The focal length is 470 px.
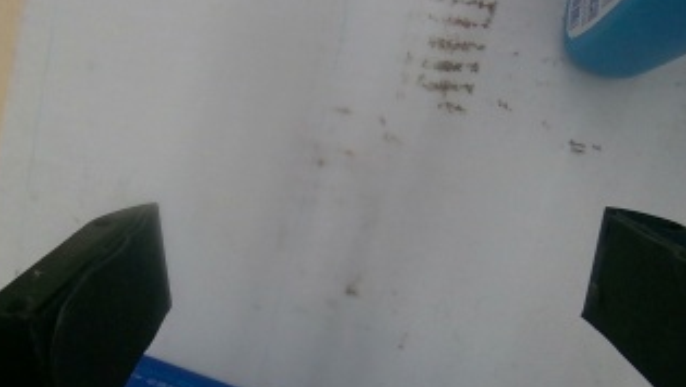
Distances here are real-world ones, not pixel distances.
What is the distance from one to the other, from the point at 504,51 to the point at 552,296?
0.14m

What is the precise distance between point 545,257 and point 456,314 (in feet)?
0.19

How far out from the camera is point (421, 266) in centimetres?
26.6

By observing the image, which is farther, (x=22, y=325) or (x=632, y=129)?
(x=632, y=129)

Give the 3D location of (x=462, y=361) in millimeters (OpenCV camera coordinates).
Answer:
(68, 95, 266)

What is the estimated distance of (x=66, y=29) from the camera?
28.8 cm

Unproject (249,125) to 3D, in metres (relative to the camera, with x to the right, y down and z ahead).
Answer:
(-0.055, -0.040, 0.275)

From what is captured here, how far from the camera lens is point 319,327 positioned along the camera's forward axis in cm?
27.6

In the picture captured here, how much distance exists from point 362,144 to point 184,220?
0.384ft

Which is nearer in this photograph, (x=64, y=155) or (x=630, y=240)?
(x=630, y=240)

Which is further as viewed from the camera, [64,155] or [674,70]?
[64,155]

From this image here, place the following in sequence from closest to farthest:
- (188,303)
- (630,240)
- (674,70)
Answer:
(630,240) → (674,70) → (188,303)

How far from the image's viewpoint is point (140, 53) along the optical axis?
0.28 meters

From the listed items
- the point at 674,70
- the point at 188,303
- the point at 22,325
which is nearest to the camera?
the point at 22,325

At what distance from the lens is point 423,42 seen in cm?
26.0

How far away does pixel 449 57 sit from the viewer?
258 mm

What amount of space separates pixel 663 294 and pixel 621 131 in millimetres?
202

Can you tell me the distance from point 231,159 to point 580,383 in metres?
0.23

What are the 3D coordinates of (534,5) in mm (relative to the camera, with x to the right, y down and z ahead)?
(100, -98, 251)

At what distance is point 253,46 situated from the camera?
27.2cm

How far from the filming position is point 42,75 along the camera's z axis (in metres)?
0.29

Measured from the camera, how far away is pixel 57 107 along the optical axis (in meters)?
0.29

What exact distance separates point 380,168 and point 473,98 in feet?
0.20
